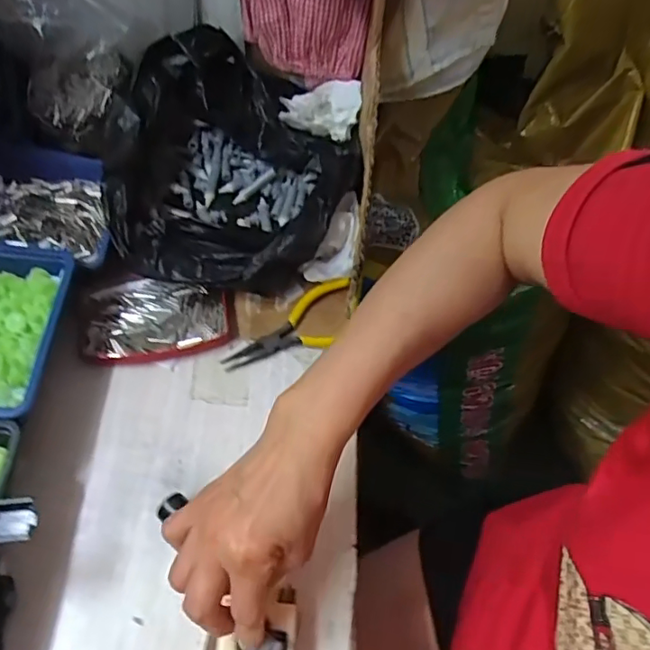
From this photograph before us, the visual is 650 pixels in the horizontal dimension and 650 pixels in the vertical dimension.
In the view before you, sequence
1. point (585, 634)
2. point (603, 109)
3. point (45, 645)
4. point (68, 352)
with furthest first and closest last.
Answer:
point (603, 109)
point (68, 352)
point (45, 645)
point (585, 634)

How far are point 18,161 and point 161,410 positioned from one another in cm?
27.0

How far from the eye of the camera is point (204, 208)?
1.774 feet

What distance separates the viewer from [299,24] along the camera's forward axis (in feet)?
1.728

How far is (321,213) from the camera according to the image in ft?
1.543

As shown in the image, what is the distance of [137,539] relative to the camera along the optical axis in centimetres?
37.1

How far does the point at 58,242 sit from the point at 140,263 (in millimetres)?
84

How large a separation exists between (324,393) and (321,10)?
0.367 metres

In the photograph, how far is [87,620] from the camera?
0.342 meters

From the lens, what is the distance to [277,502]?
289 mm

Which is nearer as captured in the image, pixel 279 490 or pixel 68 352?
pixel 279 490

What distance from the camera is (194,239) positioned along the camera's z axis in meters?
0.476

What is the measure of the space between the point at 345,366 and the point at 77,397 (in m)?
0.223

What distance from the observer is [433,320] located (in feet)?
1.127

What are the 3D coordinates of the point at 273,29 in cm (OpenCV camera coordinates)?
(-5.0, -27.2, 53.6)

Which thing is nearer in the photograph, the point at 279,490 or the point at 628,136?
the point at 279,490

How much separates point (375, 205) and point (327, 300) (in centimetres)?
14.3

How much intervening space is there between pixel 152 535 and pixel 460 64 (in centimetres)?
45.7

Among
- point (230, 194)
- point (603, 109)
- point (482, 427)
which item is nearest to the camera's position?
point (230, 194)

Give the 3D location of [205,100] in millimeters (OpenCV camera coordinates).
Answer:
(-109, -201, 512)

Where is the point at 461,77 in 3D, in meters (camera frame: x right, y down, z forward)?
(0.119, -0.218, 0.529)

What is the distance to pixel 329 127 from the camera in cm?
55.0

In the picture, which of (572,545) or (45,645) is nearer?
(572,545)
